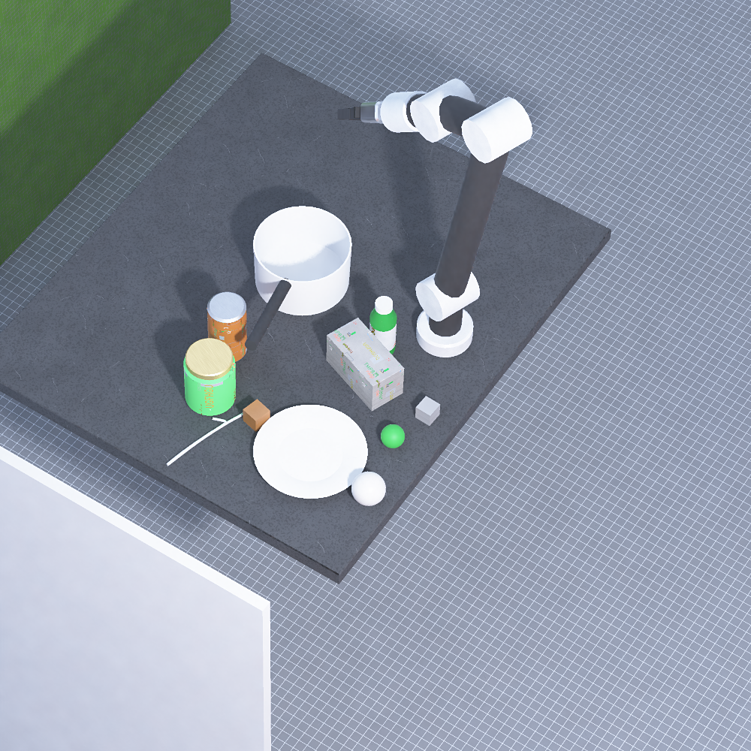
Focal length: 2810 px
Question: Tell me how far it is between the can located at 228,321 and the box located at 365,363.
Answer: ~0.24 m

Question: Give an estimate of the distance between the jar located at 209,377 and the spot at pixel 502,385.
Answer: ~1.31 m

Question: I'd like the distance from the camera to the box located at 365,363.
Answer: ~4.73 m

Question: Quick sanity check: the can located at 228,321 more than 3 m out from the camera? (yes/no)
Answer: yes

Question: How far is it from the cube located at 256,414 over to the spot at pixel 576,462?
Answer: ~1.20 m

Question: Please report the distance between the lens and the spot at pixel 283,228.
Answer: ~4.93 m

